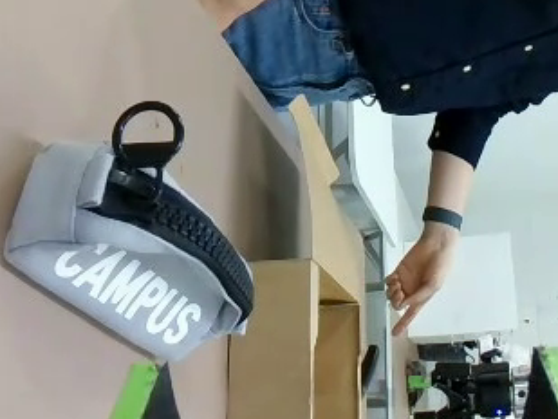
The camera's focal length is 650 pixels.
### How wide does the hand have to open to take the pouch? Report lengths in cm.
10.8

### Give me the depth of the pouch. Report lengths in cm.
40.3

